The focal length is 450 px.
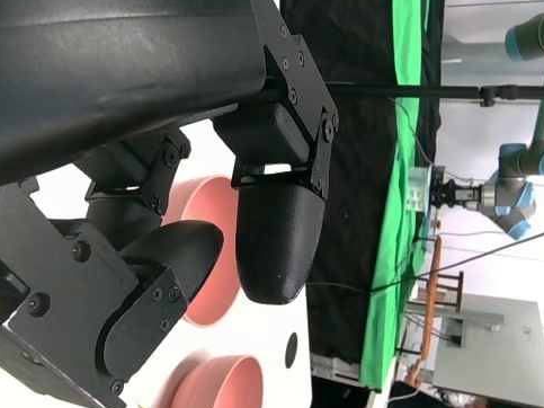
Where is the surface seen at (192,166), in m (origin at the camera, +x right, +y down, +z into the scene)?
(-0.072, -0.034, 0.405)

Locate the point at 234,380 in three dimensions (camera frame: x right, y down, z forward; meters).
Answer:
(-0.040, 0.188, 0.475)

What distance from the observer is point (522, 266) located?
2.16m

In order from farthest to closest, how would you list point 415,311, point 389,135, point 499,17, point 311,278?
point 499,17
point 415,311
point 311,278
point 389,135

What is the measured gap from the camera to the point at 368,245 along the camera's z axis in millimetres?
1068

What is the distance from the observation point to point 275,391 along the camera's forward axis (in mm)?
668

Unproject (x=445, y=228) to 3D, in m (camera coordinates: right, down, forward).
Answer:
(0.860, 0.120, 2.204)

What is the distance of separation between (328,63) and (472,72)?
1042mm

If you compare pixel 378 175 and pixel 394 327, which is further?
pixel 394 327

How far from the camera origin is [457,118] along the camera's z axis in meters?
2.05

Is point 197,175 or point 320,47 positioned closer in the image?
point 197,175

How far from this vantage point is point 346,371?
124.8 cm

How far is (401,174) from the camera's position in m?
1.03

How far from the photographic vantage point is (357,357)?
3.951 feet

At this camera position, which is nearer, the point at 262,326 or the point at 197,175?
the point at 197,175

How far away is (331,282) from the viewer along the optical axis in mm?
1144

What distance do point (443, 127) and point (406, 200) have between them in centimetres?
116.0

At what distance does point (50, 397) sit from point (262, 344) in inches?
14.29

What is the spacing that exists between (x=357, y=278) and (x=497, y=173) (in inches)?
28.68

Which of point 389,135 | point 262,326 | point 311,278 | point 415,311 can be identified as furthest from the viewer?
point 415,311

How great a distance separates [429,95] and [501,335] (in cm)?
110.0

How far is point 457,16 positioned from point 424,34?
1.10 m

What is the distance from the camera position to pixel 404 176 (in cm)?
103.9
